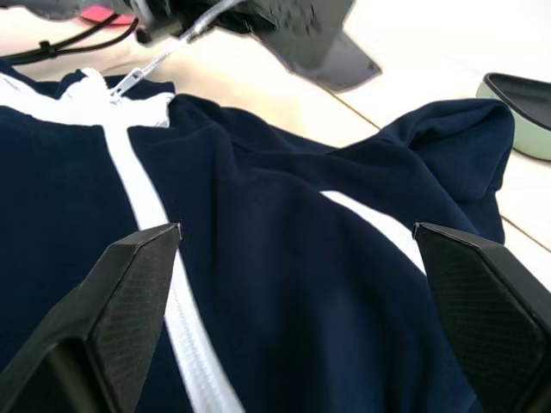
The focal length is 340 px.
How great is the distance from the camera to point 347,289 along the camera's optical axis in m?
0.15

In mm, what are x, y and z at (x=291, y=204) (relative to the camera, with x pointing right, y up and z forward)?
(10, 1, 178)

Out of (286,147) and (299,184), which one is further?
(286,147)

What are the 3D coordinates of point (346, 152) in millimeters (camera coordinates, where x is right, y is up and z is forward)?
(49, 35, 225)

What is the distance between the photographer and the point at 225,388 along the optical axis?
0.383ft

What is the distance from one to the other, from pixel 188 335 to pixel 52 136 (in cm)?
13.3

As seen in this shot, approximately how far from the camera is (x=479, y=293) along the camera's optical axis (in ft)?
0.23

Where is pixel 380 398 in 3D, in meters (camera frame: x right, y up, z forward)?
(0.040, -0.071, 0.125)

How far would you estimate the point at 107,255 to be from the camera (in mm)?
72

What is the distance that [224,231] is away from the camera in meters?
0.16

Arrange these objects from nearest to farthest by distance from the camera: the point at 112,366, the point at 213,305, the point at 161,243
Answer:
the point at 112,366, the point at 161,243, the point at 213,305

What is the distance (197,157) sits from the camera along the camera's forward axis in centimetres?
19.4

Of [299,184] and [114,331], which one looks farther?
[299,184]

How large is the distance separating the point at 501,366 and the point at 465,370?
1.4 centimetres

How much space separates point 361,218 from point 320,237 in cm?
2.4

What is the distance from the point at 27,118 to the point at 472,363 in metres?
0.24

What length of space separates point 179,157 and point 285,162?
0.07 m

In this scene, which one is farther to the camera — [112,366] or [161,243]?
[161,243]

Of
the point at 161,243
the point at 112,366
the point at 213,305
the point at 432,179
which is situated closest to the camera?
the point at 112,366

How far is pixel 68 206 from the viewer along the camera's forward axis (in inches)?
6.15

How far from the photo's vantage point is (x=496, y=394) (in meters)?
0.07

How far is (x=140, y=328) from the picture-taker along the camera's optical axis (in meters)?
0.07
